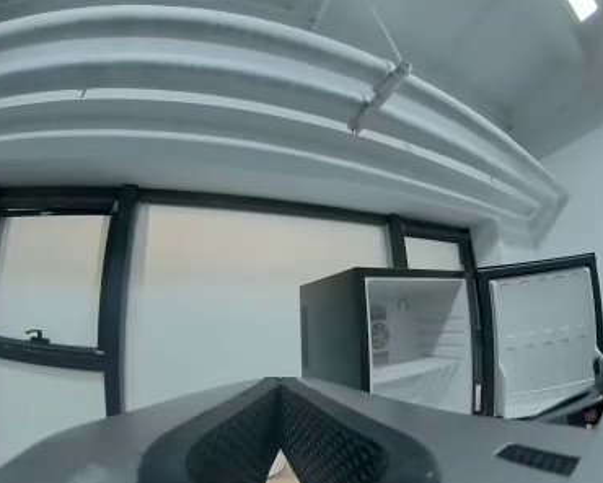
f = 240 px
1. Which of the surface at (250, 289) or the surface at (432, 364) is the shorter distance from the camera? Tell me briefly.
I'd say the surface at (432, 364).
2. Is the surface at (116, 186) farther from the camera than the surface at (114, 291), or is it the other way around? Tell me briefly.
The surface at (116, 186) lies farther out.
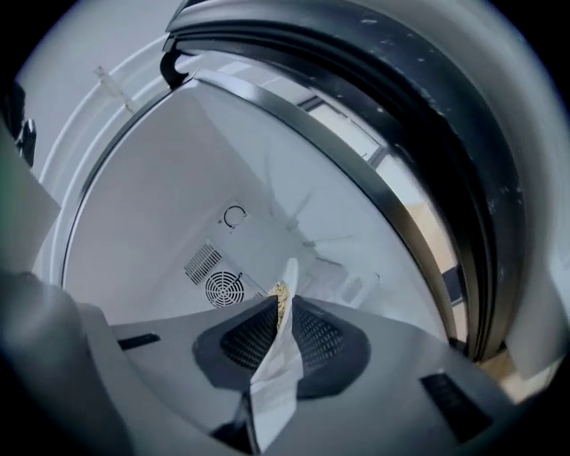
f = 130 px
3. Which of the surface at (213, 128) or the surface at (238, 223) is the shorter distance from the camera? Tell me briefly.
I'd say the surface at (213, 128).
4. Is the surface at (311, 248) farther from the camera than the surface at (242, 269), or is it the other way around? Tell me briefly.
The surface at (242, 269) lies farther out.
